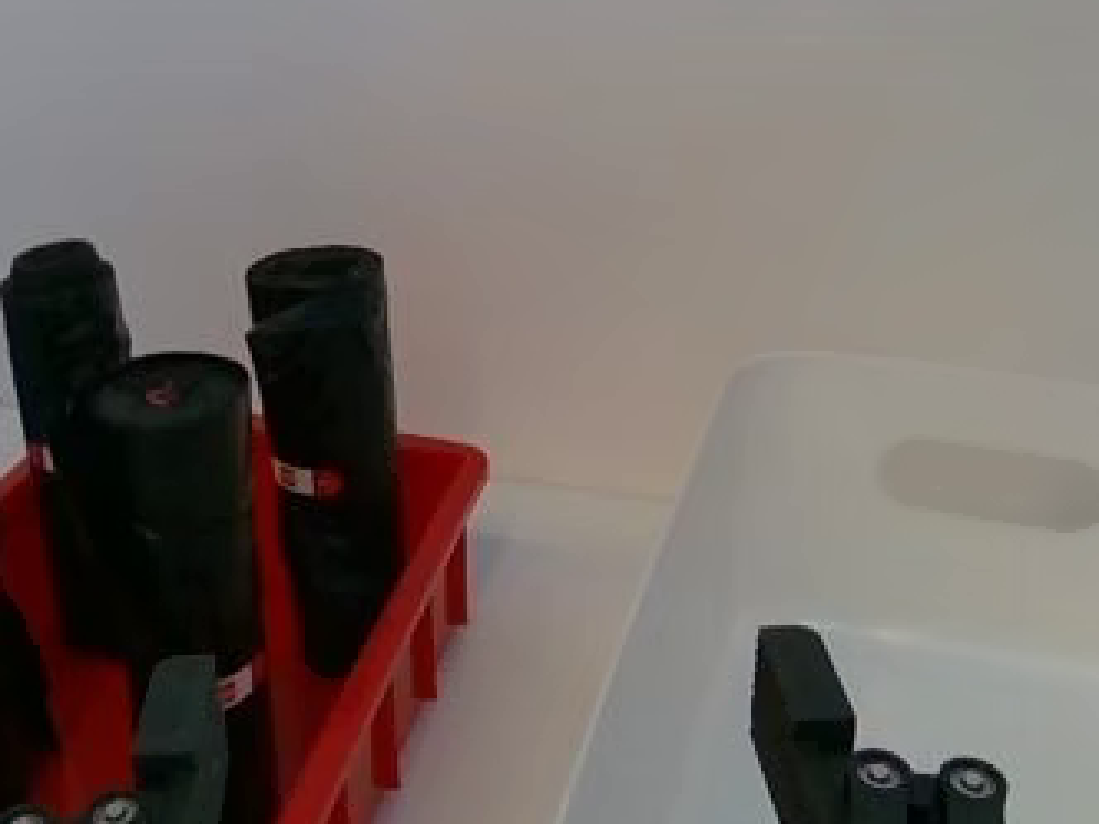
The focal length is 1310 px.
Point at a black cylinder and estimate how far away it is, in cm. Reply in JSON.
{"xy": [319, 306], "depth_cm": 42.8}
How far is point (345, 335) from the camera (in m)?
0.433
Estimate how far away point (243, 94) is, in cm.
59.5
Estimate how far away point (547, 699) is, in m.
0.486
